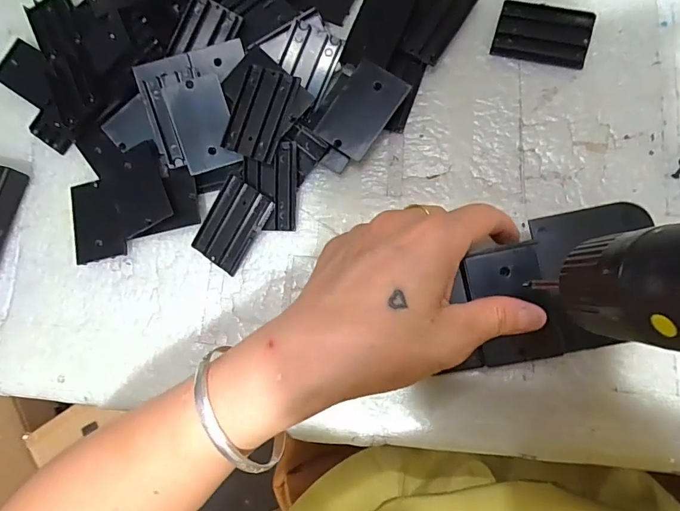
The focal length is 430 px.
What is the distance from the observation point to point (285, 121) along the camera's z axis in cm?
25.7

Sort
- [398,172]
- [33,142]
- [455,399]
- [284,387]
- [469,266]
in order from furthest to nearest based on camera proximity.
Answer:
[33,142] → [398,172] → [455,399] → [469,266] → [284,387]

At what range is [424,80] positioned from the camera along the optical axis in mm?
270

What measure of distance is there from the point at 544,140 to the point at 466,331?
0.139 m

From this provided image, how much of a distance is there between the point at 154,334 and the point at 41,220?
123 millimetres

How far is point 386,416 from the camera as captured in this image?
24.5cm

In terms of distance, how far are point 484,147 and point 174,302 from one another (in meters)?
0.218

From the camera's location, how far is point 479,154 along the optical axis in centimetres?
25.8

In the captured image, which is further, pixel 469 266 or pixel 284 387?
pixel 469 266

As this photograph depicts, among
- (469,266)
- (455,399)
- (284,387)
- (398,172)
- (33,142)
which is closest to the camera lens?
(284,387)

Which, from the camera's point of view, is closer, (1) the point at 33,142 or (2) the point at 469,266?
(2) the point at 469,266

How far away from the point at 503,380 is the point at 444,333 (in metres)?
0.086

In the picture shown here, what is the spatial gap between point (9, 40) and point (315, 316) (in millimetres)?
341

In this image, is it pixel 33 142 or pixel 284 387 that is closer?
pixel 284 387

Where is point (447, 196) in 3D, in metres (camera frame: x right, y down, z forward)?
(0.065, -0.036, 0.258)

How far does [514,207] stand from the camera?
250mm

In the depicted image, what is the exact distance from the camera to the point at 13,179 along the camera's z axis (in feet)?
0.967

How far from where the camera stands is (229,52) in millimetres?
275

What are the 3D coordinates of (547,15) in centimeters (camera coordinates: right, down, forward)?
(12.7, -14.7, 26.0)

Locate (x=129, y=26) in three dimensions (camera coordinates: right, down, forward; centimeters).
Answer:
(-14.0, -15.2, 28.2)

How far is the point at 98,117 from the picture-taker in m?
0.281

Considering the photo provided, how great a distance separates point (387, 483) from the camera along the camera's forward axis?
0.320 meters

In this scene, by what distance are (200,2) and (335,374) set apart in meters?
0.254
